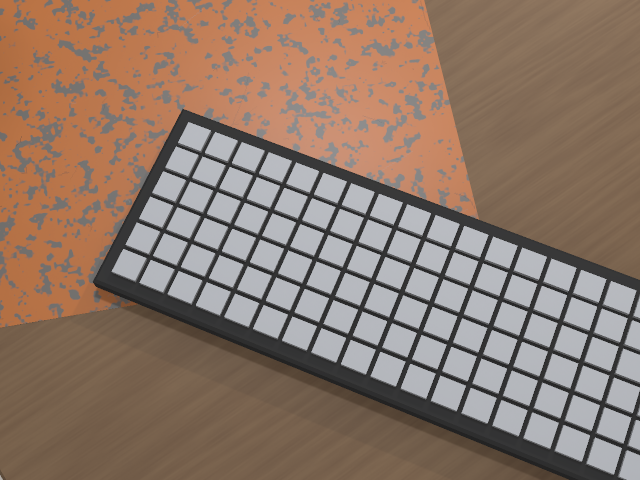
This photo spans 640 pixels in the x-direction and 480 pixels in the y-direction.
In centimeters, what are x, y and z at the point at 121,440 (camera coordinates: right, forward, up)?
(-11.8, 59.8, -11.9)

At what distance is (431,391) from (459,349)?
0.031 meters

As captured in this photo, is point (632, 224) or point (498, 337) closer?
point (498, 337)

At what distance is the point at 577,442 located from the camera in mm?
579

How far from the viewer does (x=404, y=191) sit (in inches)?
25.72

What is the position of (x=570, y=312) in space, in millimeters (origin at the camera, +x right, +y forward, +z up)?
(151, 606, -44)

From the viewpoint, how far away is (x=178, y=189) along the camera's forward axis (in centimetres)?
63.6

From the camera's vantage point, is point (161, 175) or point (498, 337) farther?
point (161, 175)

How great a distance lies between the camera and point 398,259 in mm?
622

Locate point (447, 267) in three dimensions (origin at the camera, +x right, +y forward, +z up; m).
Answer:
(0.079, 0.620, -0.017)

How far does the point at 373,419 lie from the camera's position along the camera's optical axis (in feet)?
1.973

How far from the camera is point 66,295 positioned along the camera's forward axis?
0.630 meters

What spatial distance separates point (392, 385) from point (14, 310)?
0.786 feet

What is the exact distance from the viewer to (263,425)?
0.600 m

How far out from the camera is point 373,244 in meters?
0.622

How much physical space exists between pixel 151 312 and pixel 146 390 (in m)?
0.049

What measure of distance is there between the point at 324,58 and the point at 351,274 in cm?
16.2

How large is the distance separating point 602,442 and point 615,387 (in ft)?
0.111

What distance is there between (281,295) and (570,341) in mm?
175

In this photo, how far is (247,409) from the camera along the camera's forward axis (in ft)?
1.981
